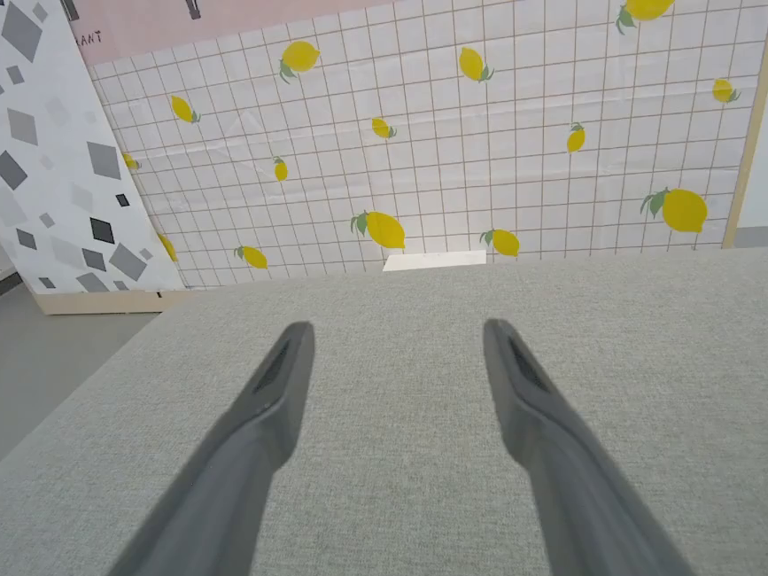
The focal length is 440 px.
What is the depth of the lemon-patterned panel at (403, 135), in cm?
89.0
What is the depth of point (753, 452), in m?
0.206
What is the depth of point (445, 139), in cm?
85.9
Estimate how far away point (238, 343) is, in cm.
38.8
